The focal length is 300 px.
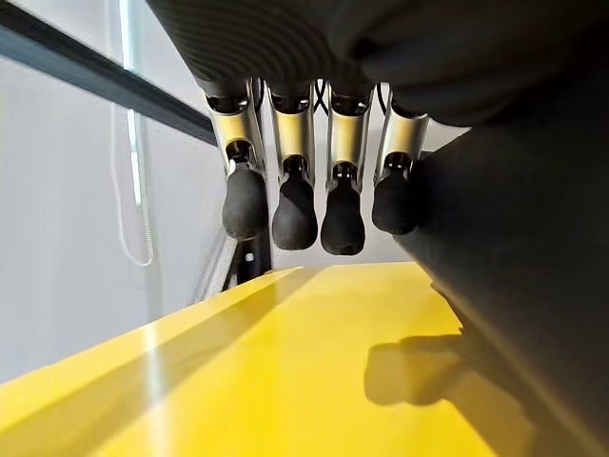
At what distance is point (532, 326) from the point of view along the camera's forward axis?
0.08m

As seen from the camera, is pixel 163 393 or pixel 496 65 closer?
pixel 496 65

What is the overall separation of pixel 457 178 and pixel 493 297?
0.04m

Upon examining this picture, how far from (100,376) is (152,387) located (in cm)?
2.8

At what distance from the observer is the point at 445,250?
10.1 centimetres

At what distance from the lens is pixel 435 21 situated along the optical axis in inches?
2.03

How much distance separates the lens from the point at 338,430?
90 millimetres

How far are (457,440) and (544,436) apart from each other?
23 mm

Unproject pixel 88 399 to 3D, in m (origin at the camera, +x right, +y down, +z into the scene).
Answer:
(-0.087, 0.060, 0.116)

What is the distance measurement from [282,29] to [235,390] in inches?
5.15

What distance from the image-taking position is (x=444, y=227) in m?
0.10

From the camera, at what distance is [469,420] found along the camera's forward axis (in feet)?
0.29

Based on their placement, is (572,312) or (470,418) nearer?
(572,312)

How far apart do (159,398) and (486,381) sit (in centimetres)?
12.6

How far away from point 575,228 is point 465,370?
0.246 ft

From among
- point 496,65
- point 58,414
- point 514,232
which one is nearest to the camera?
point 496,65

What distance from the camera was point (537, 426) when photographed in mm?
82

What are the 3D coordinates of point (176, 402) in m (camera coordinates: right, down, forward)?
(-0.059, 0.068, 0.130)

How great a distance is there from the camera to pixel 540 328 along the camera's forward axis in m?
0.08

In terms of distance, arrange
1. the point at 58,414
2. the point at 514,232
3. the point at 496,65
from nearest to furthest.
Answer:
the point at 496,65 < the point at 514,232 < the point at 58,414

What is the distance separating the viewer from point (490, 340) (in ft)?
0.33

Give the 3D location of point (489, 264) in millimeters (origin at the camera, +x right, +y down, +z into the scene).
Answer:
(51, 5, 85)

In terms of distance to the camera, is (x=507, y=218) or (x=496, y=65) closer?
(x=496, y=65)
